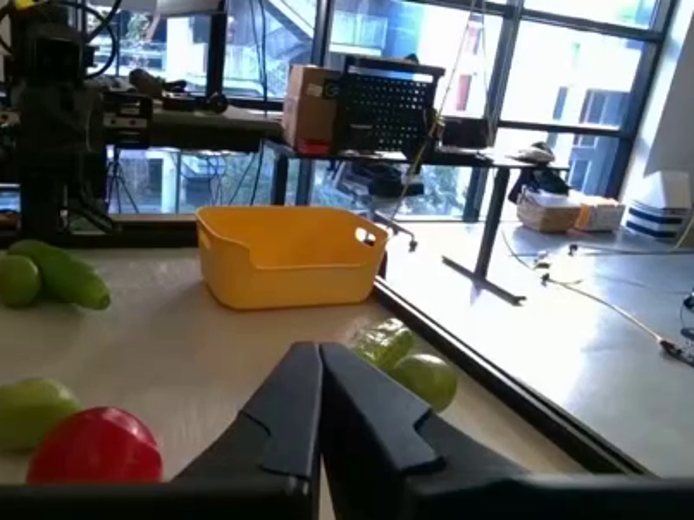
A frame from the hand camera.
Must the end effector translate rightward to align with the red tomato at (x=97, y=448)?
no
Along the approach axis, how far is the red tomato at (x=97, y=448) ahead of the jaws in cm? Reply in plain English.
13.6 centimeters or so.
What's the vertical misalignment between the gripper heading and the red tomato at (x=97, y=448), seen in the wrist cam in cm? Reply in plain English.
That's 12.8 centimeters down, gripper frame.
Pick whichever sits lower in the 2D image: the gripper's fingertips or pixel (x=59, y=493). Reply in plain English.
Pixel (x=59, y=493) is lower in the 2D image.
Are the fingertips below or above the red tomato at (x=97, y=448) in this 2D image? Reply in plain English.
In the 2D image, the fingertips are above the red tomato at (x=97, y=448).
